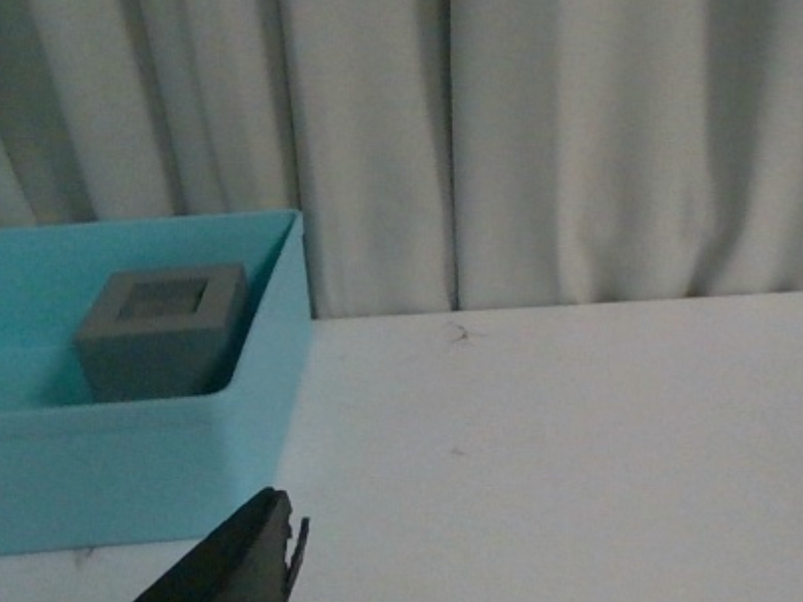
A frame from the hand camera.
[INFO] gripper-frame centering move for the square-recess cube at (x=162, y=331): 22.7 centimeters to the left; 18.3 centimeters down
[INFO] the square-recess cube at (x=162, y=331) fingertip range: 44.8 centimeters
